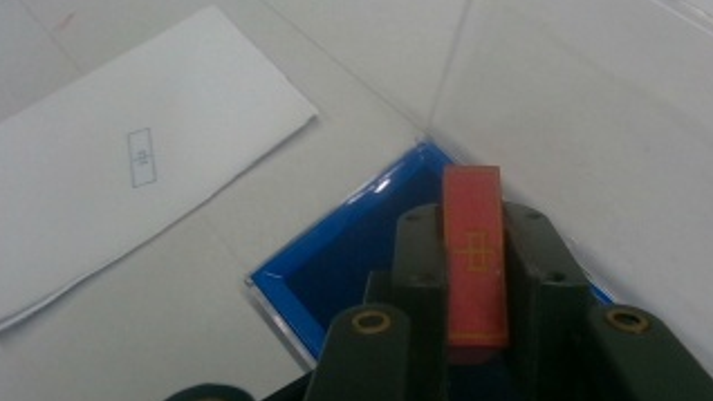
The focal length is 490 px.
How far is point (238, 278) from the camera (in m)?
0.182
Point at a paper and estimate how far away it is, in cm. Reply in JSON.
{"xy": [88, 173], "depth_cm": 20.7}
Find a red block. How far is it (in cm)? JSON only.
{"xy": [474, 234], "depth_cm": 9.3}
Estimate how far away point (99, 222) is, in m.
0.195
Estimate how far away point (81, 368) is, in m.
0.169
